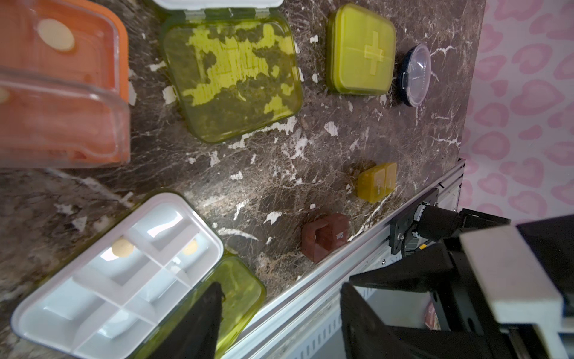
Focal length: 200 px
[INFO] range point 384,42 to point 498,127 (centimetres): 54.9
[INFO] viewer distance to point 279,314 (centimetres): 23.0
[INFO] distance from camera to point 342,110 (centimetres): 22.8
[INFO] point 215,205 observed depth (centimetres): 15.9
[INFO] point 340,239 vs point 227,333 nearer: point 227,333
